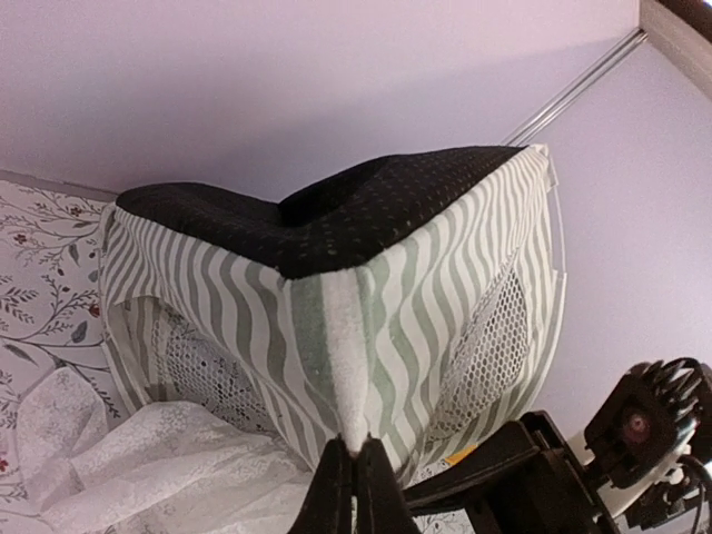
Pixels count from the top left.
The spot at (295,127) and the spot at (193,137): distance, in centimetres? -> They're about 15.7 cm apart.
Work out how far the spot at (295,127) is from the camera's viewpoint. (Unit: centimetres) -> I'd say 55.2 cm.
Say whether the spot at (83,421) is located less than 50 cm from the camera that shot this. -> yes
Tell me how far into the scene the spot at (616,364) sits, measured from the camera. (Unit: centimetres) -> Roughly 65.7 cm.
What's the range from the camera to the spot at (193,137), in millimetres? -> The camera is 480 mm from the spot at (193,137).
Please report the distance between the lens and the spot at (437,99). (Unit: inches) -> 24.6 in or so.
